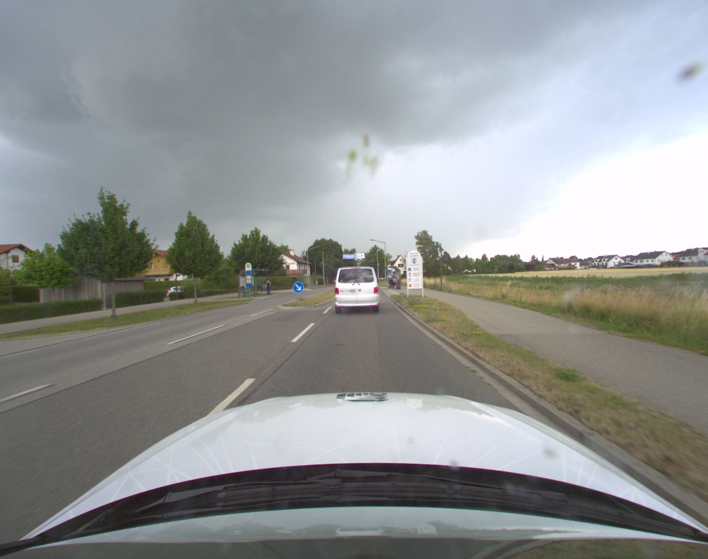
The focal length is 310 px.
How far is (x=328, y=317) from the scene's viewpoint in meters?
12.0

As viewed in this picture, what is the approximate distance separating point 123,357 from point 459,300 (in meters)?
14.9

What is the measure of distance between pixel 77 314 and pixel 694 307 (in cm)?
2722

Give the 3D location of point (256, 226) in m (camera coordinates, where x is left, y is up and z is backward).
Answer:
(10.79, 5.85, -34.29)

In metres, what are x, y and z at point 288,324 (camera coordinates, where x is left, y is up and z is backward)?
(2.17, -1.48, -10.31)

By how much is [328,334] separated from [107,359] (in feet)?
15.7

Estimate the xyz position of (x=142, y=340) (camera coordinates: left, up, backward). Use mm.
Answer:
(5815, -1668, -8612)

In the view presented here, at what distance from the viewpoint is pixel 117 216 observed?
605 inches

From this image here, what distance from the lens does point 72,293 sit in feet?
79.0

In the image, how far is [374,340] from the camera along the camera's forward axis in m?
7.40

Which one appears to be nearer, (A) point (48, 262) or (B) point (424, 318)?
(B) point (424, 318)

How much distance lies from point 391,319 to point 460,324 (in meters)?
3.66

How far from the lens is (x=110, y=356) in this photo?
6.70 meters

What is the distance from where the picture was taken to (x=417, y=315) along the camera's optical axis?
9811 mm

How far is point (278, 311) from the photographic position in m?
14.6

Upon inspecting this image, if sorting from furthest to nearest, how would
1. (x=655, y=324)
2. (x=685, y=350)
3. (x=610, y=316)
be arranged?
(x=610, y=316) > (x=655, y=324) > (x=685, y=350)

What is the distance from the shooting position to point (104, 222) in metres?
15.5

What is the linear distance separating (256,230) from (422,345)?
30623 mm

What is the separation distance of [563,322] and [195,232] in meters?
23.1

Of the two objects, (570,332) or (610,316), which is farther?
(610,316)

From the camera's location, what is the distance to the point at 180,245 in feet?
73.0

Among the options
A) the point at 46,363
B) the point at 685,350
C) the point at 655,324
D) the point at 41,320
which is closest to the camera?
the point at 685,350
